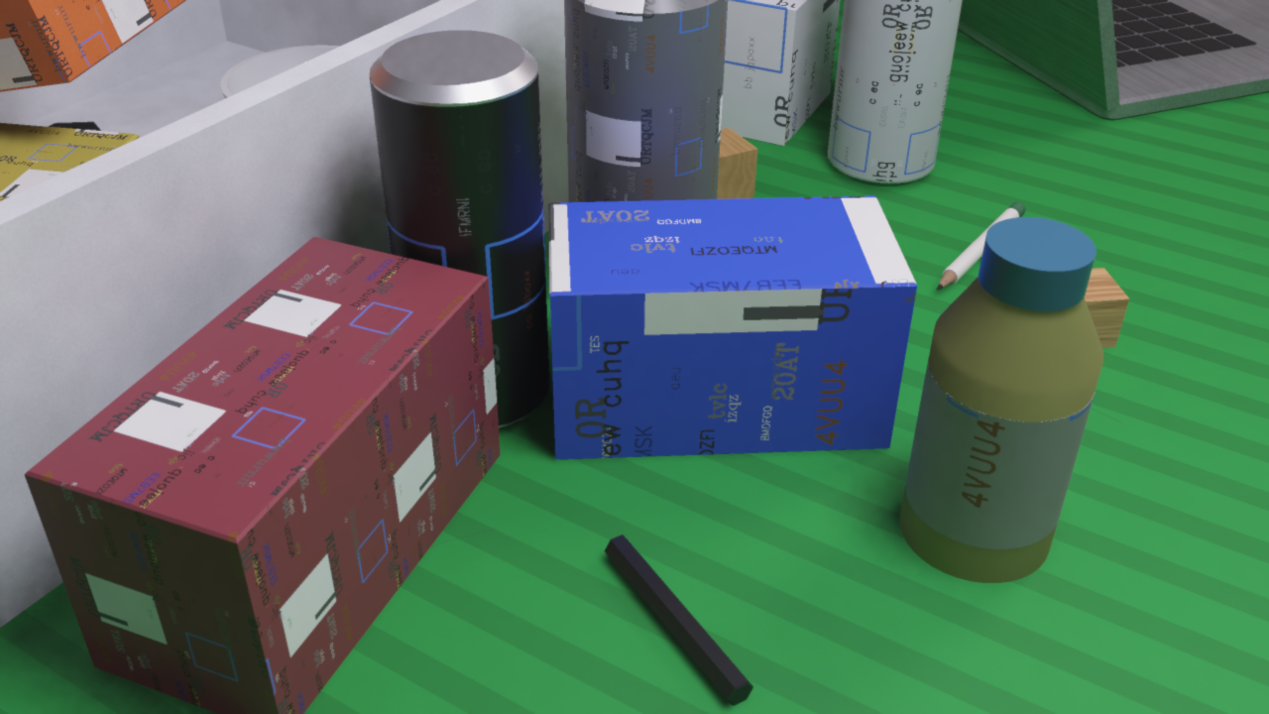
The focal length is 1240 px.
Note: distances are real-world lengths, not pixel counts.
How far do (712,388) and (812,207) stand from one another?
7.7 centimetres

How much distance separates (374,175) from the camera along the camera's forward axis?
45.4 centimetres

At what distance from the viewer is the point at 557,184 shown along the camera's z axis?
0.56 meters

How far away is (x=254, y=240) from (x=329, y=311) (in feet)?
0.18

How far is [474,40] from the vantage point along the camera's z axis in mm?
403

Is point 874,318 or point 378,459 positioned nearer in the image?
point 378,459

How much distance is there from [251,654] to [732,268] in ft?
0.63

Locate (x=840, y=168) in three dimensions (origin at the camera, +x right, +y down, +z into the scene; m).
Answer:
(0.101, -0.093, 0.612)

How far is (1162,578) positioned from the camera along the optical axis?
0.40m

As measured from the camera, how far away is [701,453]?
44.1cm

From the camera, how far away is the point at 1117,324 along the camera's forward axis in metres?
0.49

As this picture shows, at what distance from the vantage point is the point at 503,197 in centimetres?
39.7

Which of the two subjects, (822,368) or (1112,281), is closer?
(822,368)

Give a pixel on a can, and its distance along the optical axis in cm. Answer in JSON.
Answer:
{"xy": [471, 185], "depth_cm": 39.0}

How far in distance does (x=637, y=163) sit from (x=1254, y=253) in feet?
0.97

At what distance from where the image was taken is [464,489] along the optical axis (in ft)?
1.37

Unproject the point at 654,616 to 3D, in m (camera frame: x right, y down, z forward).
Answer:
(0.006, 0.079, 0.381)

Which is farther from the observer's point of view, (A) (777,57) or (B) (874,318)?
(A) (777,57)
